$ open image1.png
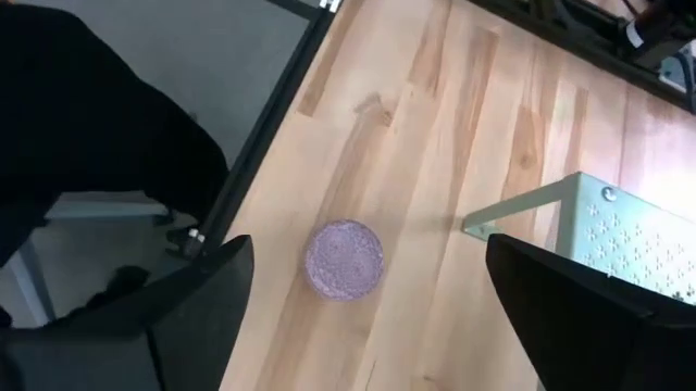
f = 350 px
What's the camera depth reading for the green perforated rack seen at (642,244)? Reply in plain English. I'd estimate 21.5 cm.
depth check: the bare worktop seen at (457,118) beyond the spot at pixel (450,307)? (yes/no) yes
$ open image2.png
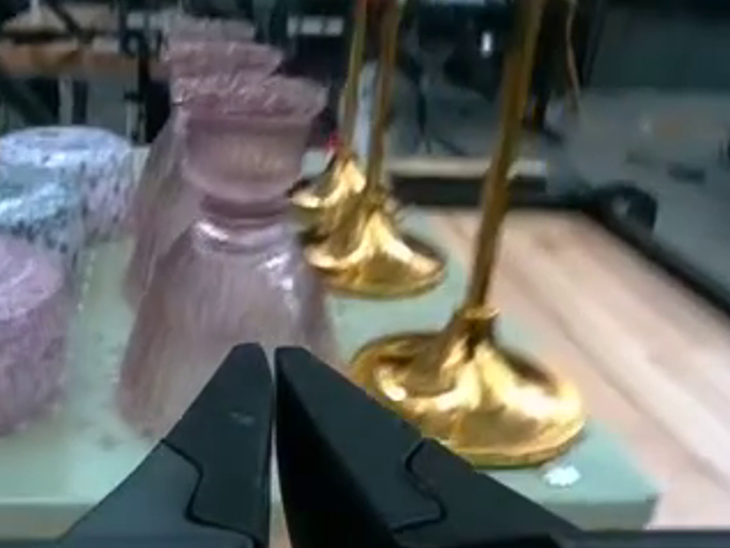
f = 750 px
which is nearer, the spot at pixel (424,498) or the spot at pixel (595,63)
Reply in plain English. Should be the spot at pixel (424,498).
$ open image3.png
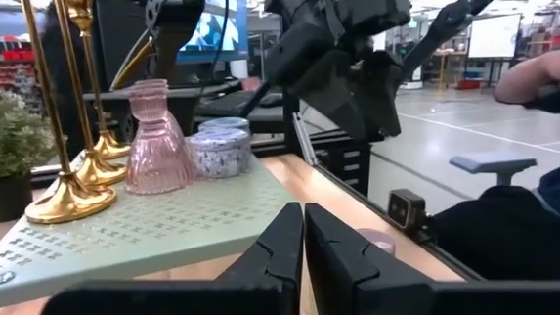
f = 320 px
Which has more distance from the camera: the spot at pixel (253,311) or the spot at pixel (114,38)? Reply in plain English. It would be the spot at pixel (114,38).
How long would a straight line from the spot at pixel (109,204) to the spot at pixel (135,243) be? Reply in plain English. Close to 7.6 cm.
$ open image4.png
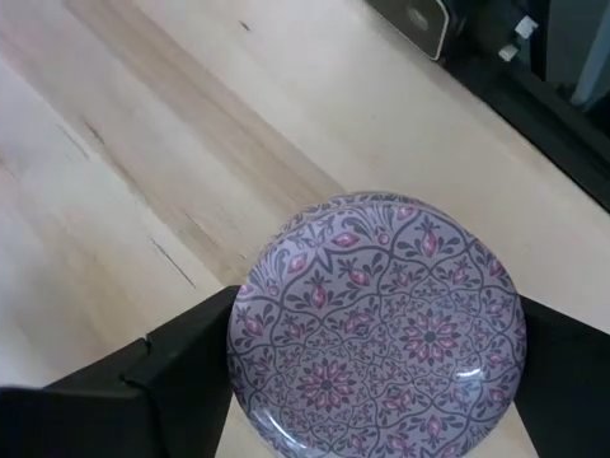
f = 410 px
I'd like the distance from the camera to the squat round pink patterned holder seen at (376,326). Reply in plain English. Looks like 8.0 cm.
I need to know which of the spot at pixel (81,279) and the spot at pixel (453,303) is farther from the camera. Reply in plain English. The spot at pixel (81,279).
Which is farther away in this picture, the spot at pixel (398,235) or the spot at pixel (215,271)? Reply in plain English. The spot at pixel (215,271) is the more distant one.
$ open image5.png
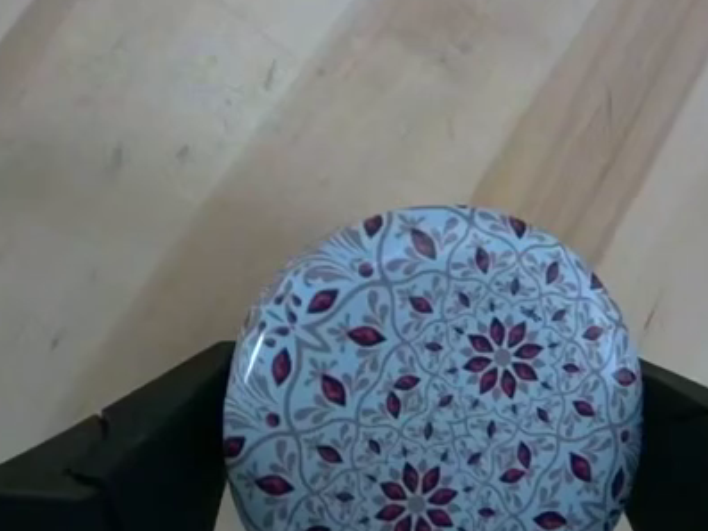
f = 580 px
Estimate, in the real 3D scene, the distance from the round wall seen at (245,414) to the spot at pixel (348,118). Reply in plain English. ~6.7 cm
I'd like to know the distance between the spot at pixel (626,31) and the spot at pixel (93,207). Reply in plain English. Estimated: 12.8 cm.
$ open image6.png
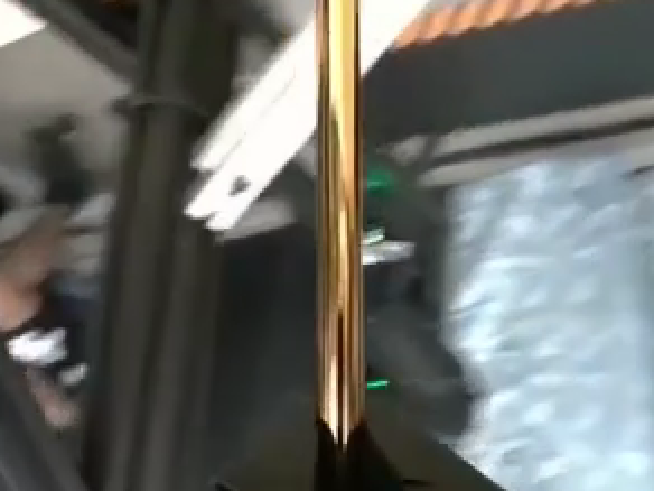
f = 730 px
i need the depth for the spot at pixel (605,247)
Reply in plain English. Somewhere near 191.7 cm.
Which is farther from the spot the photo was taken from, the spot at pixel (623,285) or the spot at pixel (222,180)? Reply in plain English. The spot at pixel (623,285) is further away.
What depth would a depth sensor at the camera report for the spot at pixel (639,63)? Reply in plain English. It's 161.6 cm away.
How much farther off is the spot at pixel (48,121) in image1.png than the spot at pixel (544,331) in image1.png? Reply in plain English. By about 34.4 cm.
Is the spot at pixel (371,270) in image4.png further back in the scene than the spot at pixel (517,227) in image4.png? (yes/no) no
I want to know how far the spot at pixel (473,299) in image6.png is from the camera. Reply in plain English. It's 205.1 cm away.
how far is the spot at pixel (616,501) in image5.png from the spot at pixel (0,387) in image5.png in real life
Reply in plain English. Looks like 10.4 cm.
